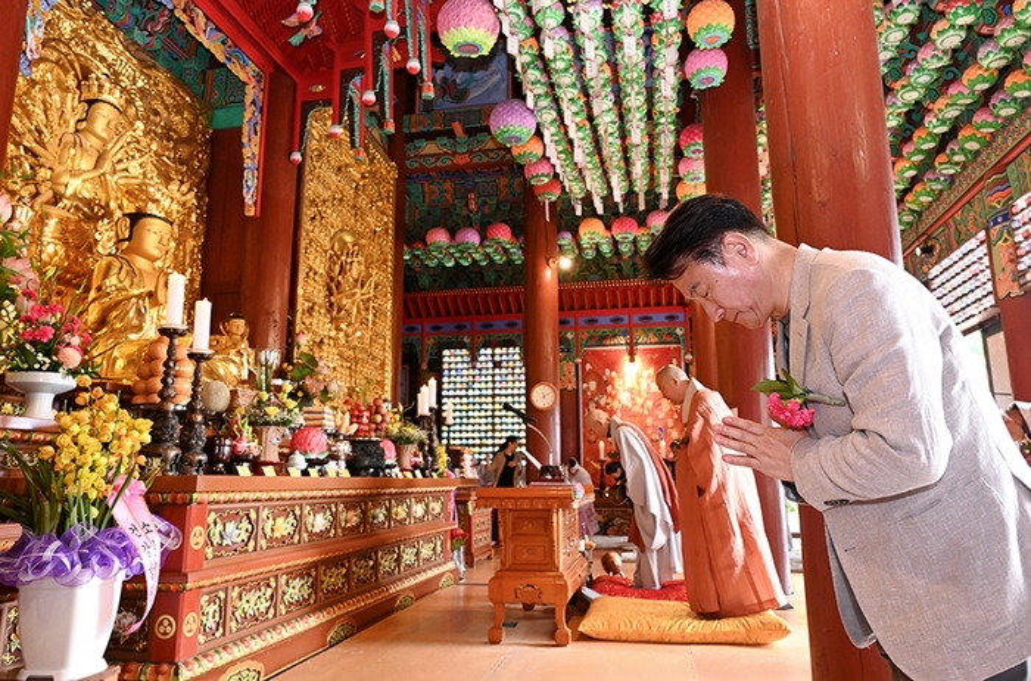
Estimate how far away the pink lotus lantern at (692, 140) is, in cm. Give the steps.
Endpoints: (693, 123), (694, 159)
True span ~ 37.7 cm
Span in the image = sqrt((694 - 693)**2 + (159 - 123)**2) = 36 px
Focal length ~ 670 px
Distance = focal length * true span / span in the image = 670 * 37.7 / 36 = 701.6 cm
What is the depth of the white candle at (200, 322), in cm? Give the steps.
Endpoints: (203, 298), (200, 352)
True span ~ 21.3 cm
Span in the image = sqrt((203 - 200)**2 + (352 - 298)**2) = 54 px
Distance = focal length * true span / span in the image = 670 * 21.3 / 54 = 264.3 cm
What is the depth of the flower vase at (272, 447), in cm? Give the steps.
Endpoints: (271, 425), (271, 464)
True span ~ 19.0 cm
Span in the image = 464 - 425 = 39 px
Distance = focal length * true span / span in the image = 670 * 19.0 / 39 = 326.4 cm
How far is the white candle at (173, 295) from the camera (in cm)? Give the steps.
Endpoints: (177, 272), (173, 326)
True span ~ 20.5 cm
Span in the image = sqrt((177 - 173)**2 + (326 - 272)**2) = 54 px
Distance = focal length * true span / span in the image = 670 * 20.5 / 54 = 254.4 cm
